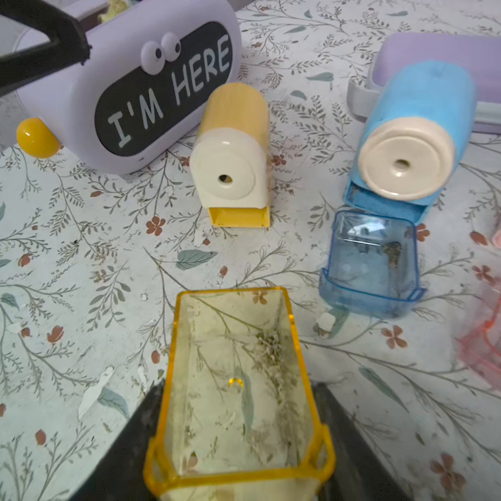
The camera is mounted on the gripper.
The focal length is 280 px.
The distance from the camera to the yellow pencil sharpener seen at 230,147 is sixteen centimetres.
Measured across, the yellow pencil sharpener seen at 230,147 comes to four centimetres.
